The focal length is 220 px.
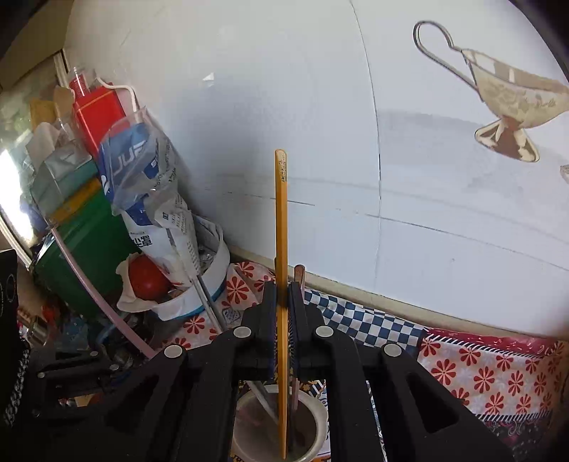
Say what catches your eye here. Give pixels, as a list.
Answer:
- cup (316,422)

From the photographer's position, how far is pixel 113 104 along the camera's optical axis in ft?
0.898

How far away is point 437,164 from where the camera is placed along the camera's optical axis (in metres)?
0.116

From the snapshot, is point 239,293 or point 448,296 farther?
point 239,293

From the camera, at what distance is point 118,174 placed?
17.7 centimetres

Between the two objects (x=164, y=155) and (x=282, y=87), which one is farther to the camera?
(x=164, y=155)

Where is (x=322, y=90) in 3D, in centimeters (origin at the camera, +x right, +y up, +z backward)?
(3.1, 10.2, -12.9)

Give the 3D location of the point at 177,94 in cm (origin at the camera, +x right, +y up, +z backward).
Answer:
(-12.0, 16.7, -20.3)

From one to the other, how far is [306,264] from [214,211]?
17.2 centimetres

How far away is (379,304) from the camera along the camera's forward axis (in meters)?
0.246

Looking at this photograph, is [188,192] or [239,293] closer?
[239,293]

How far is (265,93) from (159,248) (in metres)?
0.211

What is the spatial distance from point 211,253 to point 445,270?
12.33 inches

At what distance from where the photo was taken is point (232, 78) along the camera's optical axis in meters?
0.156

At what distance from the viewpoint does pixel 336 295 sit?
28.2 cm

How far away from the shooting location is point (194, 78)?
17.4cm

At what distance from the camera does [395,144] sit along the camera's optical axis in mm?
128

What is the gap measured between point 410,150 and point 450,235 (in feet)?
0.269
